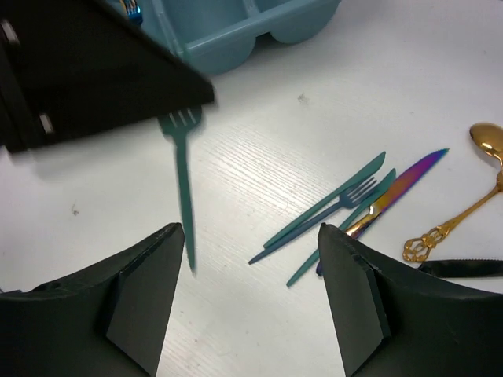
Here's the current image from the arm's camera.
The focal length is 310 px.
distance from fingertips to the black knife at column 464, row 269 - 0.29 m.
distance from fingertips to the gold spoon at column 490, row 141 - 0.36 m.
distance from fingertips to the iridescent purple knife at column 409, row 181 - 0.28 m.
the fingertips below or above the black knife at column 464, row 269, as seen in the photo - Above.
